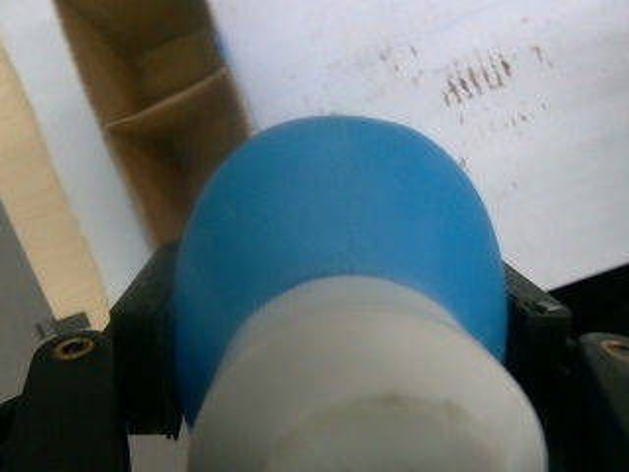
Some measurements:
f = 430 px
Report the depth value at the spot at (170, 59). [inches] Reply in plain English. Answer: The camera is 16.9 inches from the spot at (170, 59).
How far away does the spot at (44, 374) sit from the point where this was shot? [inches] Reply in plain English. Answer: That's 2.3 inches.
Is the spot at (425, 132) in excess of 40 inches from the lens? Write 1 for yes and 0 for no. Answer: 0
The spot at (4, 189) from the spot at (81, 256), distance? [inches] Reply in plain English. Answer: It comes to 4.6 inches.
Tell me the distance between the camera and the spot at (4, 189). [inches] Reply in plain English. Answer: Maybe 18.1 inches.
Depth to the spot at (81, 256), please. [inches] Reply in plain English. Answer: 18.6 inches or so.
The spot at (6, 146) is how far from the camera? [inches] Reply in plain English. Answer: Close to 17.8 inches.
